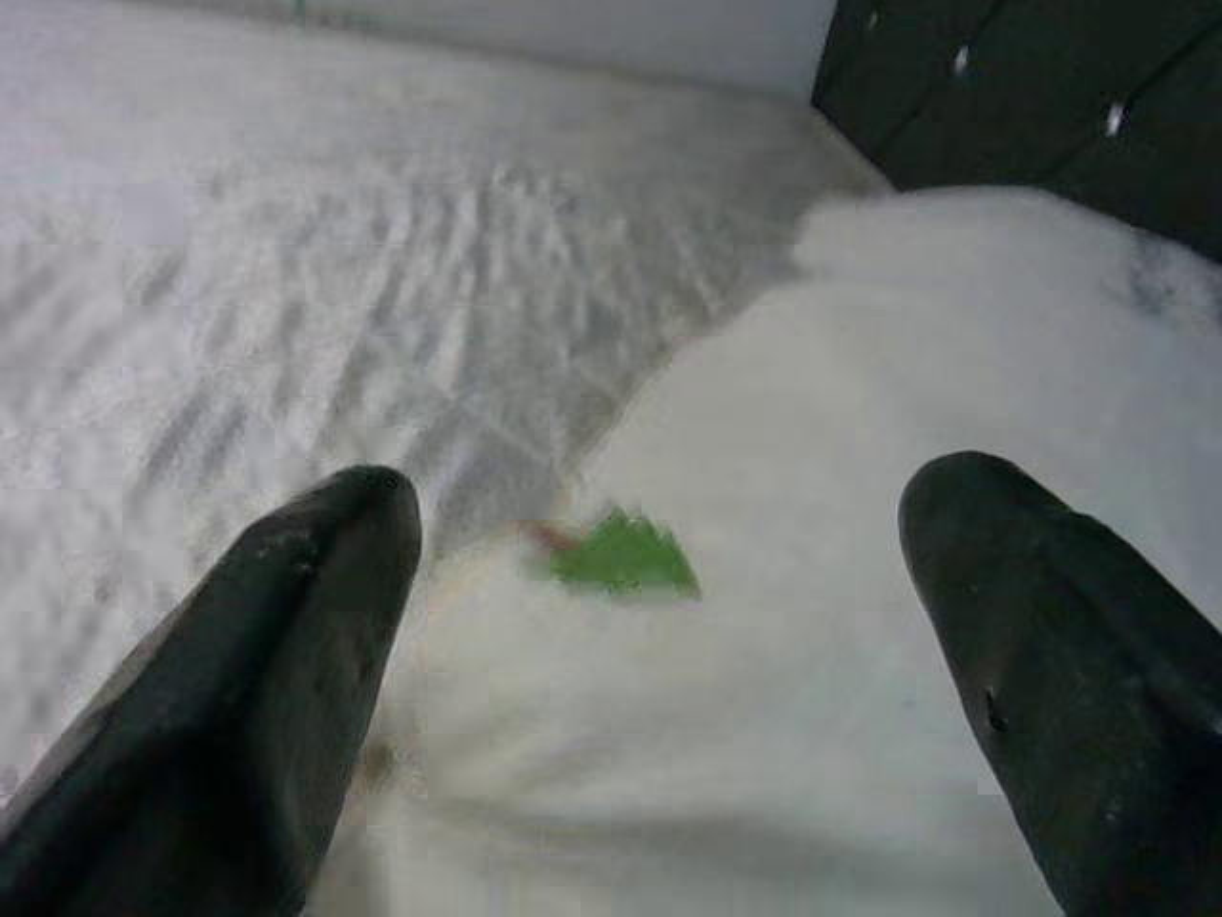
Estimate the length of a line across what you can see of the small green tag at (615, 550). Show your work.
True size: about 4.2 cm
Endpoints: (544, 547), (685, 554)
Size in pixels = sqrt((685 - 544)^2 + (554 - 547)^2) = 141 px
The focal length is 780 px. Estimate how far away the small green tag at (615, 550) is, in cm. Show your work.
Depth = focal length * true size / size in pixels = 780 * 4.2 / 141 = 23.2 cm
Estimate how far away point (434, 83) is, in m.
1.025
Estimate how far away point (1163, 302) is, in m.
0.341
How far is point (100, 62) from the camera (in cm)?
88.4
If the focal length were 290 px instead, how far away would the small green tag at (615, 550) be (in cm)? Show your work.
Depth = focal length * true size / size in pixels = 290 * 4.2 / 141 = 8.6 cm
